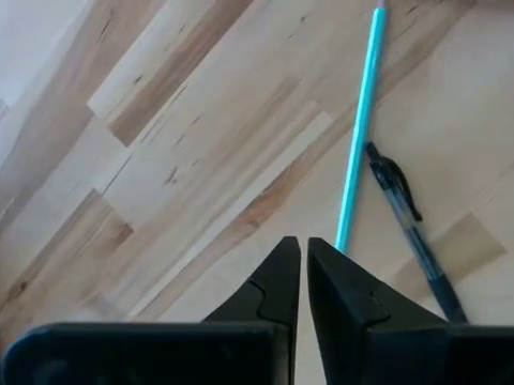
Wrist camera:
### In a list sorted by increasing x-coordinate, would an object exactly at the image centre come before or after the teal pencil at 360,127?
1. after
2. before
2.

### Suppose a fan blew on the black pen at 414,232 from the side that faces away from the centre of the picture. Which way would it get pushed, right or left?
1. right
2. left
2.

